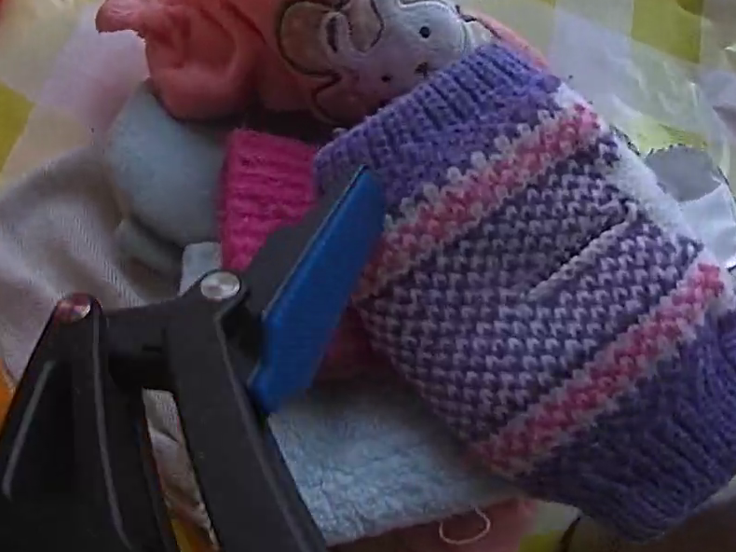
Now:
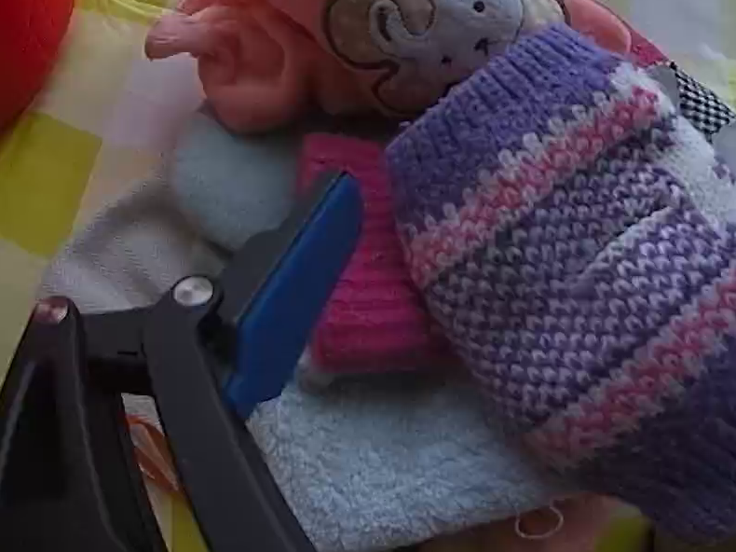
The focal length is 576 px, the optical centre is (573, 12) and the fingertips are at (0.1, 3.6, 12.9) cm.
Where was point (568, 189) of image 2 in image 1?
[519, 204]
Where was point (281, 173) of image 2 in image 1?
[212, 162]
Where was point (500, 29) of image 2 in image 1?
[441, 56]
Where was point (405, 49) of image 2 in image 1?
[349, 62]
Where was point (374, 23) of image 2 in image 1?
[323, 32]
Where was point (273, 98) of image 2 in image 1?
[218, 87]
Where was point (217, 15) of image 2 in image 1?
out of view
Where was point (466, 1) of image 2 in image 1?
[413, 25]
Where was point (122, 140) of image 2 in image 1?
[53, 107]
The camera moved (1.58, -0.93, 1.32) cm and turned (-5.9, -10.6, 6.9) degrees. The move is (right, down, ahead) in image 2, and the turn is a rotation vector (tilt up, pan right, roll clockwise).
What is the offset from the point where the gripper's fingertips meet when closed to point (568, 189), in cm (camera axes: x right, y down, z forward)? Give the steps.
Match in image 1: (519, 204)
Lens distortion: small
With the camera's turn undone = (519, 204) rotated by (5.9, 10.6, -6.9) degrees = (645, 139)
Parallax in x = 645 - 568 = 77 px
Pixels from centre = 645 - 573 = 72 px
Depth = (focal length · move right - pixels from centre · move ahead) / parallax = (576 · 1.58 - 72 · 1.32) / 77 = (910.08 - 95.04) / 77 = 815.04 / 77 = 10.6 cm
Right of the camera = (x - centre x) · depth / focal length = (568 - 573) · 10.6 / 576 = -0.1 cm
Down from the camera = (y - centre y) · depth / focal length = (189 - 12) · 10.6 / 576 = 3.3 cm
Offset = (right, down, depth) - fingertips = (-0.1, 3.3, 10.6) - (0.1, 3.6, 12.9) = (-0.2, -0.3, -2.3) cm
Would the fingertips close on that exact spot? yes
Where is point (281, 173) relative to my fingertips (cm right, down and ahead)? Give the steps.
Match in image 1: (212, 162)
Lens distortion: too large to triangulate
Depth ≈ 16.0 cm
Right of the camera ≈ -9.2 cm
Down from the camera ≈ 5.1 cm
Offset = (right, down, depth) - fingertips = (-9.2, 5.1, 16.0) - (0.1, 3.6, 12.9) = (-9.3, 1.5, 3.1) cm
Would the fingertips close on that exact spot? no
